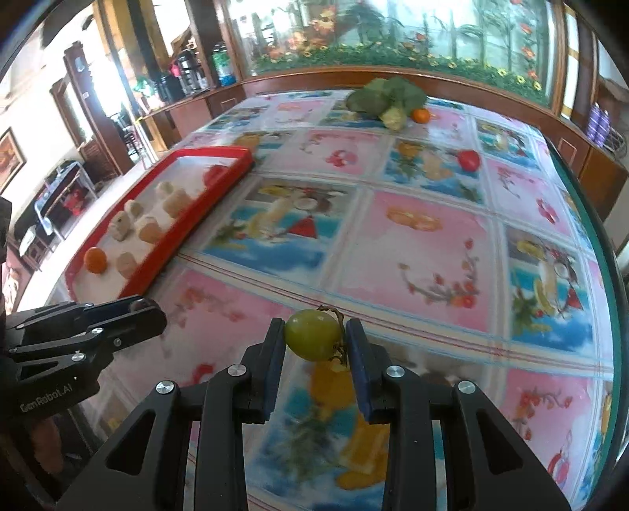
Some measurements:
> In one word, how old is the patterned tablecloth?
Unknown
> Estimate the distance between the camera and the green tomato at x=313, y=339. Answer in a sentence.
I'd estimate 0.10 m.
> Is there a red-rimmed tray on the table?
Yes, there is.
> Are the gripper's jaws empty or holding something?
They are holding a small round green fruit.
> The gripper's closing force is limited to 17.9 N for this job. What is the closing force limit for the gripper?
17.9 N
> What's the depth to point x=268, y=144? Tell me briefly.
Looks like 0.35 m.
